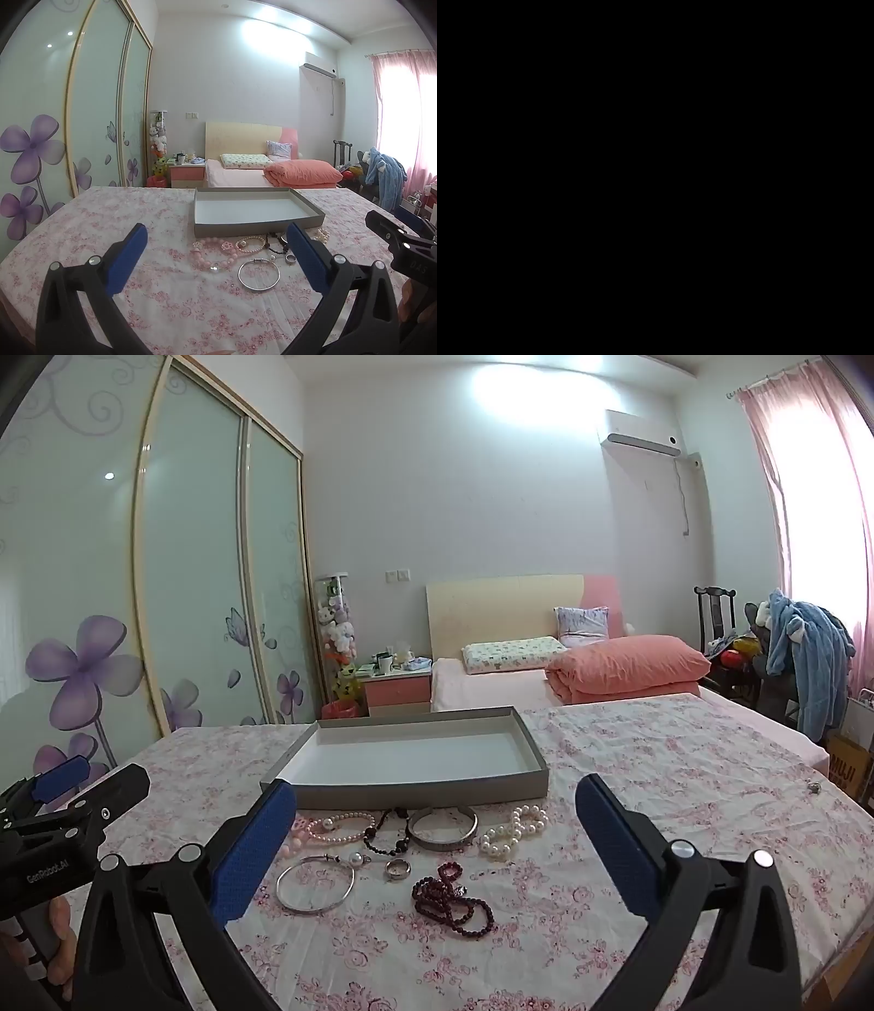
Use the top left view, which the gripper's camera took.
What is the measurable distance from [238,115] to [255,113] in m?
0.262

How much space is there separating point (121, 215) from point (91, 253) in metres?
0.158

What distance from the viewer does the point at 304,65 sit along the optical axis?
2.075 meters

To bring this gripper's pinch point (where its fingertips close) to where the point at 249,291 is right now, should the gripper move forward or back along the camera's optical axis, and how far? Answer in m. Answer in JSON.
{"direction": "forward", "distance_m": 0.072}

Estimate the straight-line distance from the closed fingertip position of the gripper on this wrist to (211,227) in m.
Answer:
0.204

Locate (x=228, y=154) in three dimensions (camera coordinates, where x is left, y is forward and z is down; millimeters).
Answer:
(-164, 2405, -350)

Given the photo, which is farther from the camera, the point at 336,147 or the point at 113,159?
the point at 336,147

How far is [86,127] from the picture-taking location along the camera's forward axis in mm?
883

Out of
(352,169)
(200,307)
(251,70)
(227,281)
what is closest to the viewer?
(200,307)

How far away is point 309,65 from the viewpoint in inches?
81.58

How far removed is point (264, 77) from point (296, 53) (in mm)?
937

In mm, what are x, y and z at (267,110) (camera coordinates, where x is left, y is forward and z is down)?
(-759, 2364, -1038)

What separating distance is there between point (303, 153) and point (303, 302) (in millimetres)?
2882

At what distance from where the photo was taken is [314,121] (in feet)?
8.181

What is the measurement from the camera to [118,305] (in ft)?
0.492

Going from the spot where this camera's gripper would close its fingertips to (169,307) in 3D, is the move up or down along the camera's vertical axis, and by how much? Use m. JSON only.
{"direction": "down", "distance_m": 0.138}

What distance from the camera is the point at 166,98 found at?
7.051 feet

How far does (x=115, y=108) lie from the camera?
128.0 cm

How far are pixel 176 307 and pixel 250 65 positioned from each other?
109.89 inches

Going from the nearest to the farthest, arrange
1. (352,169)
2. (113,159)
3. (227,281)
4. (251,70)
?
(227,281) < (113,159) < (352,169) < (251,70)

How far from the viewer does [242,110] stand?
232.9cm

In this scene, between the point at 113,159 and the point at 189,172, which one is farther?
the point at 189,172

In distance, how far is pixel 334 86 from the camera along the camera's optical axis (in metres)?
2.319

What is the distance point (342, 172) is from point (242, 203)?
232.3cm

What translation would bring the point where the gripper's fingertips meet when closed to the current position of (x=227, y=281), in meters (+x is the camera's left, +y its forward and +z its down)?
(-0.014, 0.093, 0.124)

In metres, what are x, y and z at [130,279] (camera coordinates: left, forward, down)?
(0.137, 0.202, 0.159)

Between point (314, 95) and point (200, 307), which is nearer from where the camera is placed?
point (200, 307)
